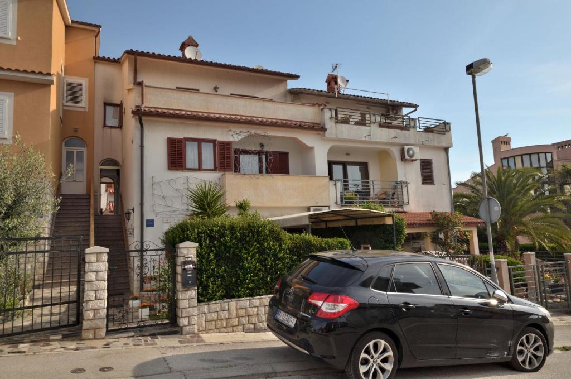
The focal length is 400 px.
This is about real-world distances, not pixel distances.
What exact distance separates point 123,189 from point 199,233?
33.2ft

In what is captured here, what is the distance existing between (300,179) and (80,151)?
973cm

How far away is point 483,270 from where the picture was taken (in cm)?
1196

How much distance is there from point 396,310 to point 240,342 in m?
3.27

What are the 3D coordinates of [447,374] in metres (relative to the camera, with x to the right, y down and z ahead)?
(2.27, 2.59, 5.55)

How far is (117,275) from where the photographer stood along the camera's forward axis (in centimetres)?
1292

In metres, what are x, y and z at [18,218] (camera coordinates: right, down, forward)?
(-5.55, 0.60, 8.22)

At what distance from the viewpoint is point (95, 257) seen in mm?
6957

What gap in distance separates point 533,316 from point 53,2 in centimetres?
1687

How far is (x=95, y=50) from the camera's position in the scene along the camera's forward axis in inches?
710

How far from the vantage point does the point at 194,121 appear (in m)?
14.9

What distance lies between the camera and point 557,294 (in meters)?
12.5

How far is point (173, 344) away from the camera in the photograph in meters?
6.72

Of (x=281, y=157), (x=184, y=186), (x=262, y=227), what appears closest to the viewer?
(x=262, y=227)

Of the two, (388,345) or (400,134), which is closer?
(388,345)

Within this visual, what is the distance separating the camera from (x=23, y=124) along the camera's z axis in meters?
12.7

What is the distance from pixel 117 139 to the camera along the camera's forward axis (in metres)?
17.8

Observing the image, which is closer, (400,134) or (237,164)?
(237,164)

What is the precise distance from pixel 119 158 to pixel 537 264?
16.5 meters

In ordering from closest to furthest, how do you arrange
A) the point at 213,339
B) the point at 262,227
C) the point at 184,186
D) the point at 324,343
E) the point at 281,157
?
the point at 324,343, the point at 213,339, the point at 262,227, the point at 184,186, the point at 281,157

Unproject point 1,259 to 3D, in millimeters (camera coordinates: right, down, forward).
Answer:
(-5434, 1333, 7574)

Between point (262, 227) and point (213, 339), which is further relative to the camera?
point (262, 227)

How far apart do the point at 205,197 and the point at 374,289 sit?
7.63 meters
